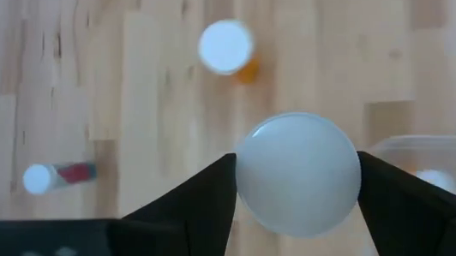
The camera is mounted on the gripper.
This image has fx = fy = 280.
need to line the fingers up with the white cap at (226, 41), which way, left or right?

From what I can see, left.

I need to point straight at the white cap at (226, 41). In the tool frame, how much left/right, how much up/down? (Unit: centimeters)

Shift 4.6 cm left and 3.5 cm up.

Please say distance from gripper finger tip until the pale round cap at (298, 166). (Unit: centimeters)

roughly 1.2 cm

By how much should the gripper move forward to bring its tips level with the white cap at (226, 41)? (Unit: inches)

Looks like 5.7 in.

